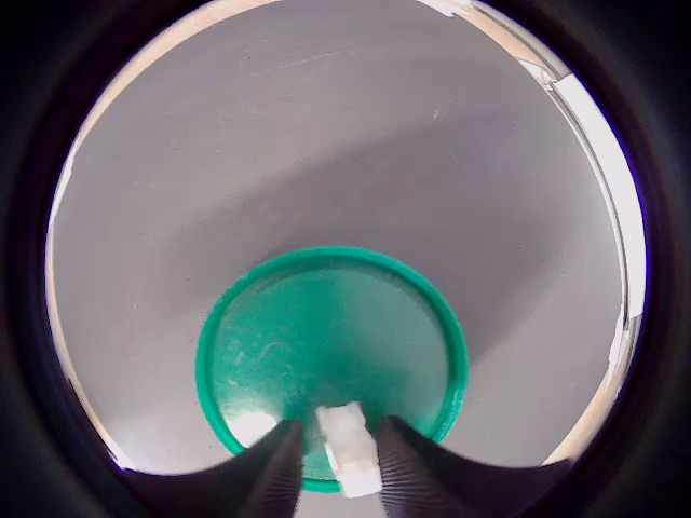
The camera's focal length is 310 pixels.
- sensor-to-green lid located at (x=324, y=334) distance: 86 millimeters
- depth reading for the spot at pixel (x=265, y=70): 94 millimeters
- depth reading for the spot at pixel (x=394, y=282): 90 millimeters
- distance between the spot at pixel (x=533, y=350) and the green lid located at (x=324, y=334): 88 millimeters
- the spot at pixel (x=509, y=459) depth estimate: 94 millimeters
